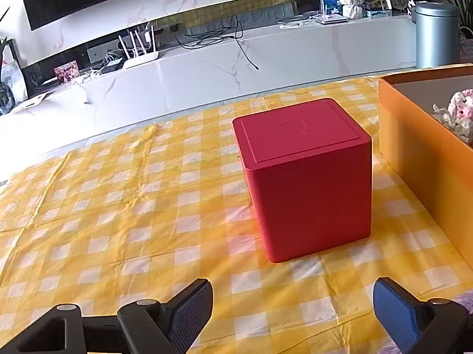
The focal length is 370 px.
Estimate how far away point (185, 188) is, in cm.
51.3
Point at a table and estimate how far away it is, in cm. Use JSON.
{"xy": [118, 223], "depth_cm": 46.8}
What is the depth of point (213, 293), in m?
0.356
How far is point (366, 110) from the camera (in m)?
0.630
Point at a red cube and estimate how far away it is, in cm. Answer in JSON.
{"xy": [306, 174], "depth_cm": 32.7}
